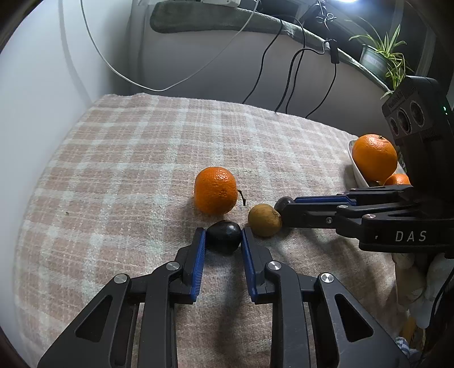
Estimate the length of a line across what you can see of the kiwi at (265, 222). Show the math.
True size: about 2.8 cm
Endpoints: (251, 208), (276, 233)
Size in pixels = sqrt((276 - 251)^2 + (233 - 208)^2) = 35 px
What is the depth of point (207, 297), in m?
0.097
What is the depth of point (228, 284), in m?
0.106
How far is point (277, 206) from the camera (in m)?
0.141
